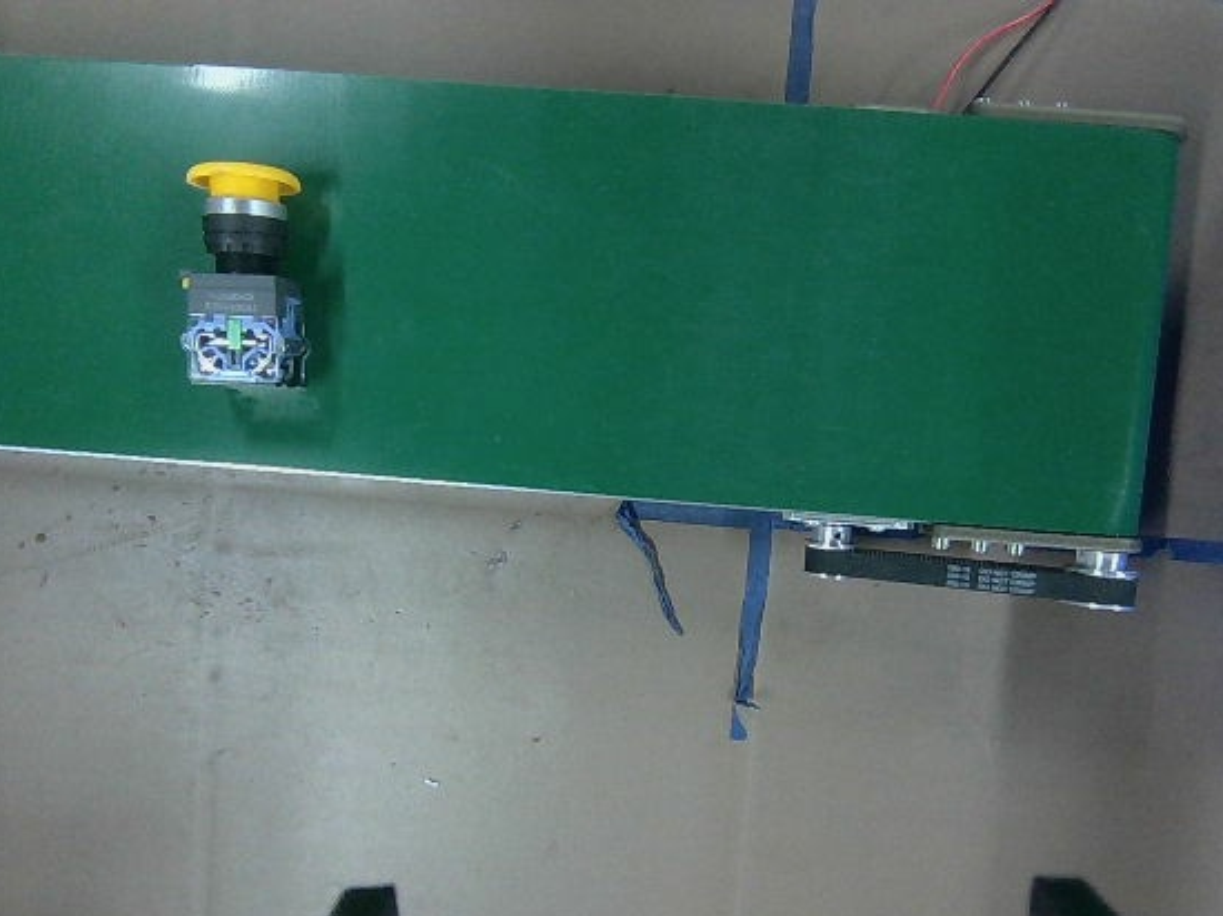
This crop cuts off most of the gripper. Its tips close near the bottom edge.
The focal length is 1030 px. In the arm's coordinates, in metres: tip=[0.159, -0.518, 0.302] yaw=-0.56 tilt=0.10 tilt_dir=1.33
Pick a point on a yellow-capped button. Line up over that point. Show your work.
Yellow-capped button: pixel (223, 178)
Where the gripper would land: (683, 652)
Offset right in the image: about -0.163 m
Offset up in the image: about 0.186 m
Image right, in the arm's axes = (cos(yaw), sin(yaw)) = (cos(-0.56), sin(-0.56)) = (0.847, -0.531)
Image up, in the arm's axes = (-sin(yaw), cos(yaw)) = (0.531, 0.847)
Move = offset right * image right + offset up * image up = -0.163 * (0.847, -0.531) + 0.186 * (0.531, 0.847) = (-0.039, 0.244) m
New position = tip + move = (0.159, -0.518) + (-0.039, 0.244) = (0.120, -0.274) m
Length of the move = sqrt((-0.039)^2 + 0.244^2) = 0.247 m
Already lined up (within 0.02 m)? 0.247 >= 0.02, so no
